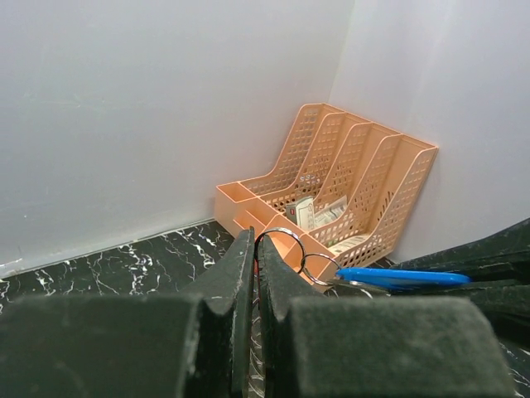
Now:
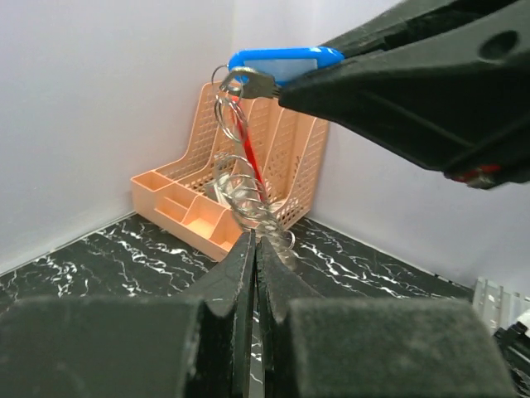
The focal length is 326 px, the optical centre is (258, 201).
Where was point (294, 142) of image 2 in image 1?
[388, 176]
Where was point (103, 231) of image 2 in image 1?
[182, 232]
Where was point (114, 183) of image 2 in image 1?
[201, 188]
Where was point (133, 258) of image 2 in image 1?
[205, 264]
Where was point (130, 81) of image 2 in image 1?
[234, 94]
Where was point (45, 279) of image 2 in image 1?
[124, 266]
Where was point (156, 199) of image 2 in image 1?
[236, 210]
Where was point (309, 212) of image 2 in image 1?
[391, 253]
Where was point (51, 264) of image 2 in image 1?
[132, 253]
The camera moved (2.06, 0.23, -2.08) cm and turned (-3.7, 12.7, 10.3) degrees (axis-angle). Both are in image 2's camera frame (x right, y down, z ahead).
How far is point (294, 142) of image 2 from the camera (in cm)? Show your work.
Match in image 1: (388, 176)
Lens distortion: small
Without the rotation = (388, 176) rotated by (3.7, -12.7, -10.3) degrees = (303, 141)
Shift in x = 303 − 294 = 9 px, too small to triangulate
Depth by eye ≈ 79.9 cm
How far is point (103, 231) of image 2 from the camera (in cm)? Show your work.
Match in image 1: (182, 232)
Lens distortion: small
Without the rotation = (182, 232) rotated by (3.7, -12.7, -10.3) degrees = (107, 233)
Shift in x = 107 − 103 = 4 px, too small to triangulate
Depth by eye ≈ 71.1 cm
